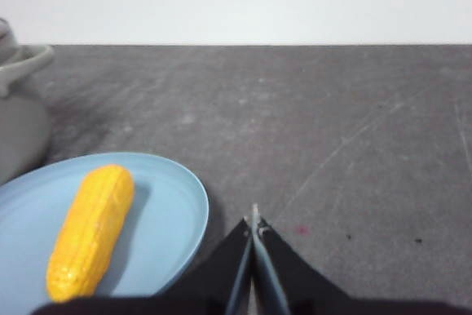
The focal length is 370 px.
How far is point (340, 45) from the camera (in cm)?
72.4
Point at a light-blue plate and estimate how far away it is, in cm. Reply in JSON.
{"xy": [161, 237], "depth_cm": 29.4}
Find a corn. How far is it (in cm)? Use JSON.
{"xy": [81, 256], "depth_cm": 23.9}
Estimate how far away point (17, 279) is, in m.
0.263
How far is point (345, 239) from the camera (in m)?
0.289
